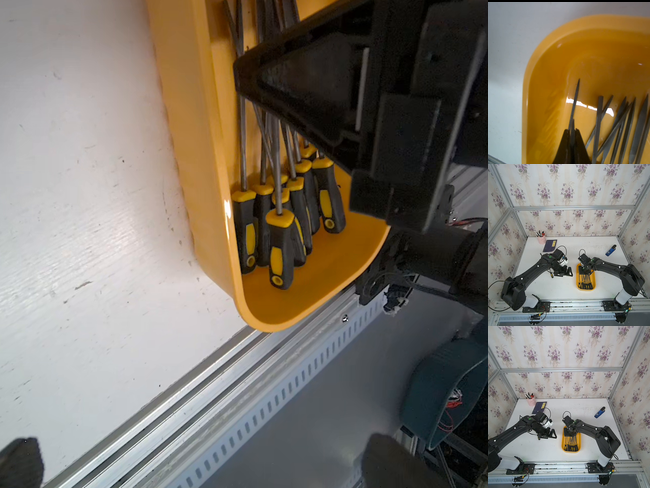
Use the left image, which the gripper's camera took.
[request] How far left or right should I steer the arm to line up with the box at pixel column 186, row 94? [cm]
[reply] Left 0.9 centimetres
[request] Would the box at pixel column 186, row 94 remain out ahead of the end effector after it moves 30 centimetres forward?
[reply] No
[request] by how far is the box at pixel column 186, row 94 above or below the gripper axis in the wrist cam image
[cm]
[reply] Up 8.1 centimetres
